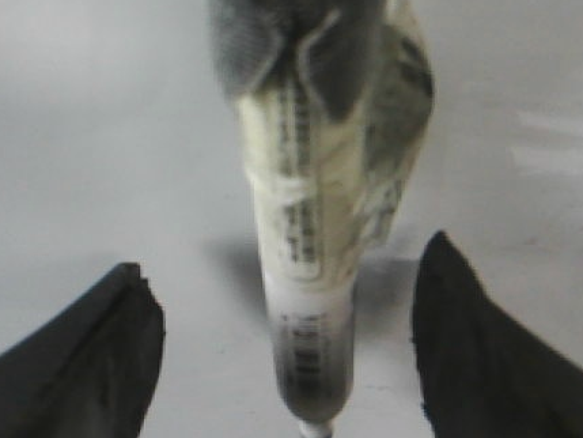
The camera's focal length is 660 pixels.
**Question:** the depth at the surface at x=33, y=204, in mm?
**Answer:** Roughly 134 millimeters.

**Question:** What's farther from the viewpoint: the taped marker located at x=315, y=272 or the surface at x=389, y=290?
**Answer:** My answer is the surface at x=389, y=290.

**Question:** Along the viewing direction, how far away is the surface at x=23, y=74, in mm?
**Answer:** Maybe 113 millimeters.

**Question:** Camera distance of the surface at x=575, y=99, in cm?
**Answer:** The camera is 11.1 centimeters from the surface at x=575, y=99.

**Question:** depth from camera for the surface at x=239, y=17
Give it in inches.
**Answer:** About 2.8 inches.

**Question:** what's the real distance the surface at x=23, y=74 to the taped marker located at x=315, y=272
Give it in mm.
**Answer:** About 61 millimeters, straight-line.

